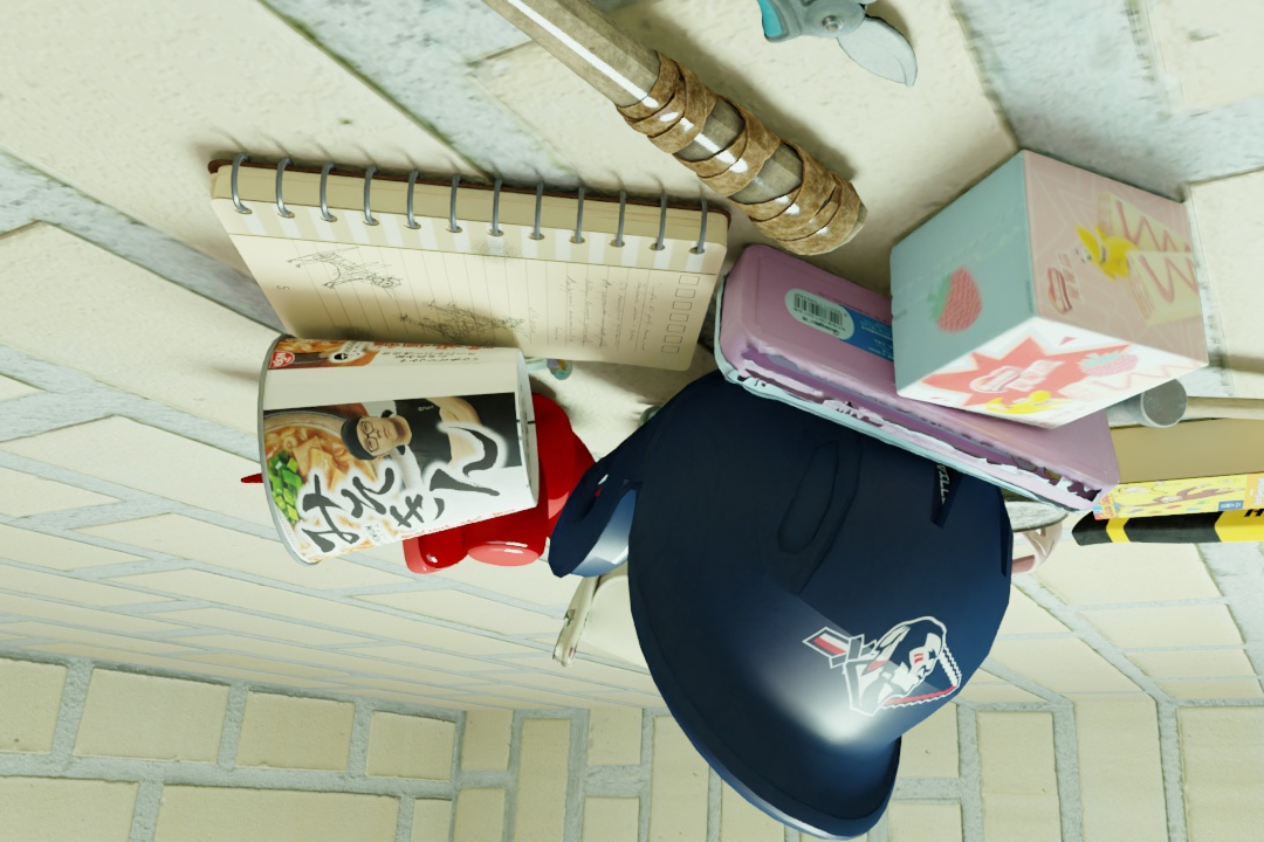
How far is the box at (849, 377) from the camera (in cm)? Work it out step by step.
Edge pixels: (716, 300), (1119, 479)
Actual size: about 21.4 cm
Apparent size = sqrt((1119 - 716)^2 + (479 - 300)^2) = 441 px
Focal length: about 1070 px
Depth = focal length * actual size / apparent size = 1070 * 21.4 / 441 = 51.9 cm
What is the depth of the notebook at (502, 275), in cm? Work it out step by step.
Edge pixels: (213, 210), (723, 266)
Actual size: about 25.2 cm
Apparent size = sqrt((723 - 213)^2 + (266 - 210)^2) = 513 px
Depth = focal length * actual size / apparent size = 1070 * 25.2 / 513 = 52.6 cm
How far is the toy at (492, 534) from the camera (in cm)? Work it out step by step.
Edge pixels: (563, 407), (415, 573)
Actual size: about 14.8 cm
Apparent size = sqrt((563 - 415)^2 + (573 - 407)^2) = 222 px
Depth = focal length * actual size / apparent size = 1070 * 14.8 / 222 = 71.3 cm
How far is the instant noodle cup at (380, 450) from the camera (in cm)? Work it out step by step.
Edge pixels: (259, 450), (536, 450)
Actual size: about 14.8 cm
Apparent size = 536 - 259 = 277 px
Depth = focal length * actual size / apparent size = 1070 * 14.8 / 277 = 57.2 cm
